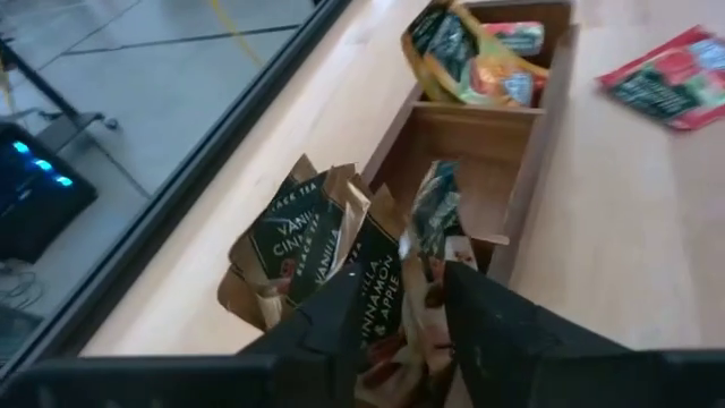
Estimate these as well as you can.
Q1. Check the wrist cam and decide if the hand goes up or down to aim at the red strawberry sachet seen at <668, 84>.
1: down
2: up
A1. 2

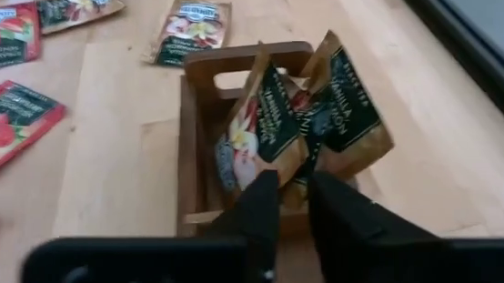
Q2. Check the wrist cam and decide if the hand goes up or down to aim at the red strawberry sachet seen at <5, 25>.
1: up
2: down
A2. 1

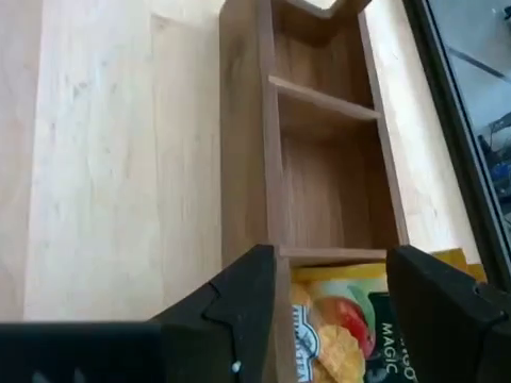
Q3. Check the wrist cam and decide if the hand goes up or down to aim at the dark green label.
1: down
2: up
A3. 1

